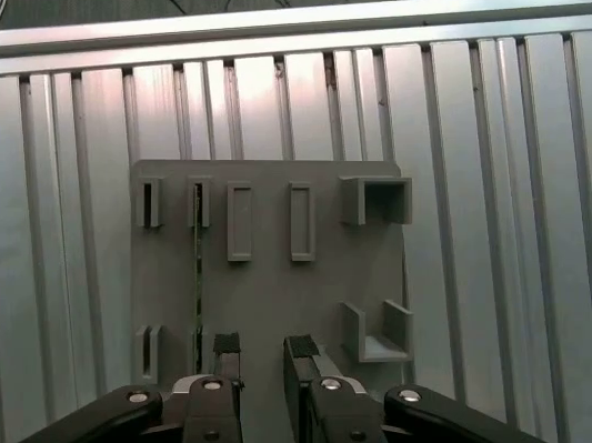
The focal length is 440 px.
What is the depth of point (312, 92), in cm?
34.7
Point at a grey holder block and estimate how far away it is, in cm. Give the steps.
Pixel: (390, 345)
Opposite edges: (342, 333), (411, 330)
Span in pixels = sqrt((411 - 342)**2 + (333 - 330)**2) = 69 px
True span ~ 4.8 cm
Depth = focal length * true span / span in pixels = 440 * 4.8 / 69 = 30.6 cm
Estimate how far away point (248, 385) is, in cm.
33.1
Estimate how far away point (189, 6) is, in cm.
118.2
